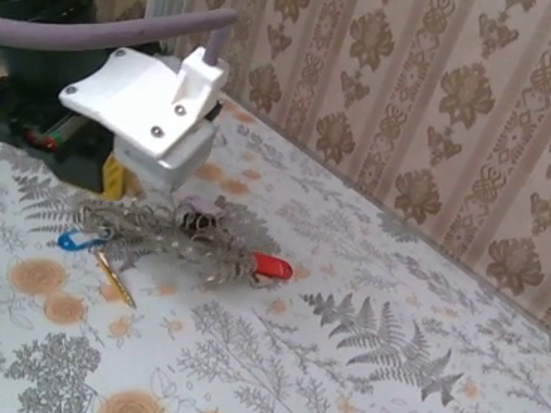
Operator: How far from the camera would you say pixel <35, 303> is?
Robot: About 445 mm
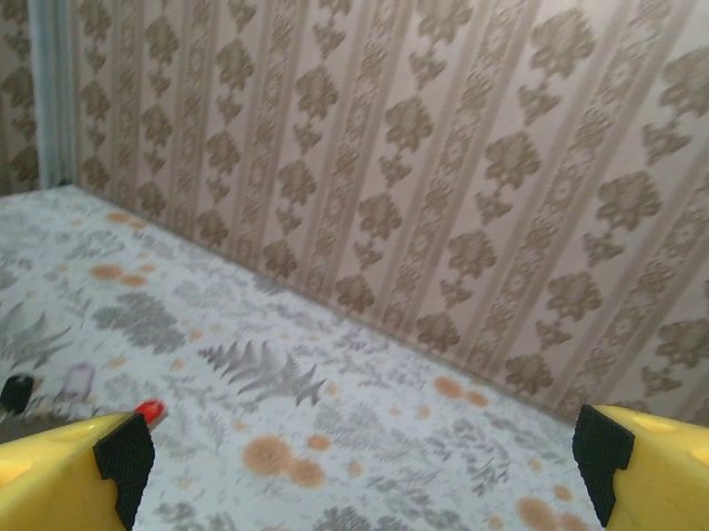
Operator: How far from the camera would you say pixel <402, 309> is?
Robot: About 667 mm
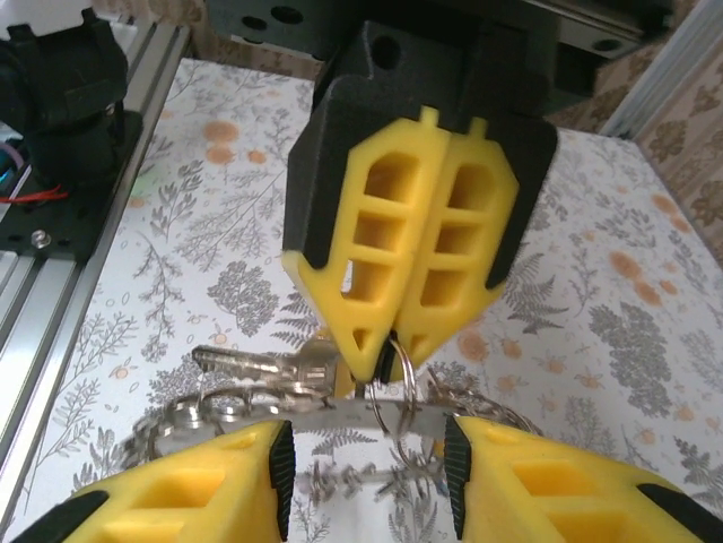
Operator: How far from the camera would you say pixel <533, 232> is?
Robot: About 519 mm
